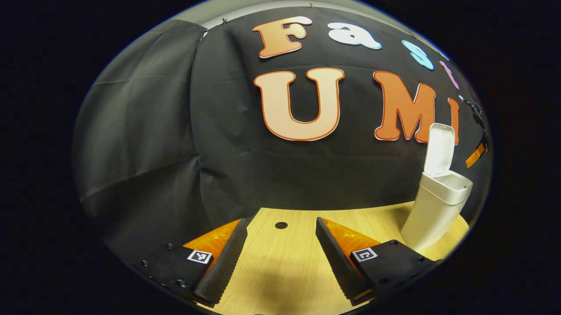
Question: Depth to the surface at (206, 135), please.
A. 95.6 cm B. 43.8 cm
Answer: B.

Question: Please tell me the depth of the surface at (373, 193) as seen from the camera.
A. 18.8 cm B. 31.3 cm C. 52.2 cm
Answer: C.

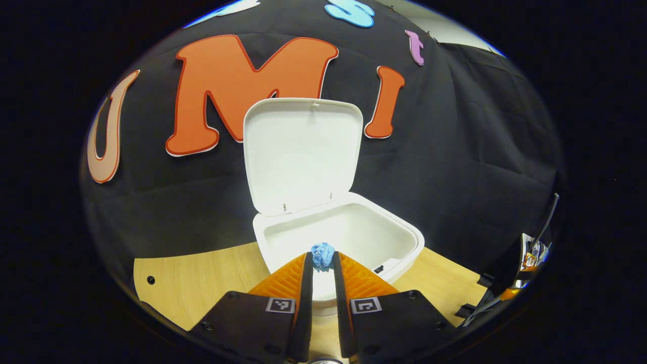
Question: Depth to the surface at (394, 173), please.
A. 135.2 cm B. 65.4 cm C. 279.5 cm
Answer: B.

Question: Please tell me the depth of the surface at (445, 224) as seen from the camera.
A. 28.1 cm B. 52.6 cm
Answer: B.

